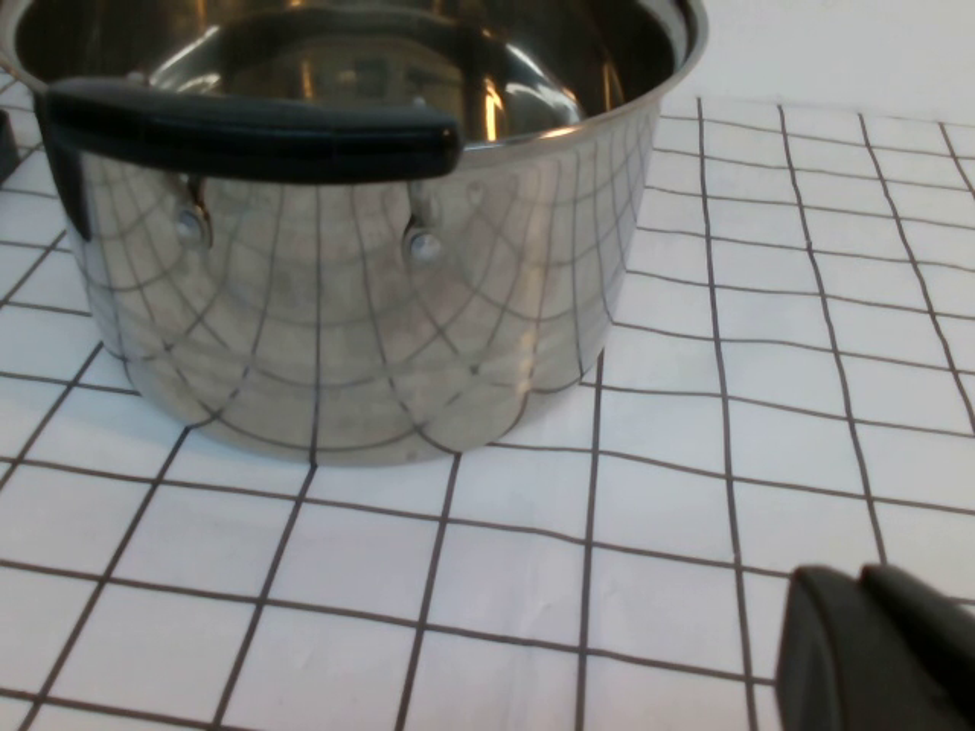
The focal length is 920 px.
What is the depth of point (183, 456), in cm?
31.4
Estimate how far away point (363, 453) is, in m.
0.310
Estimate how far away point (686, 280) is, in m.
0.405
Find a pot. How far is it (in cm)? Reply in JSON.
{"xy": [354, 212], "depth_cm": 23.7}
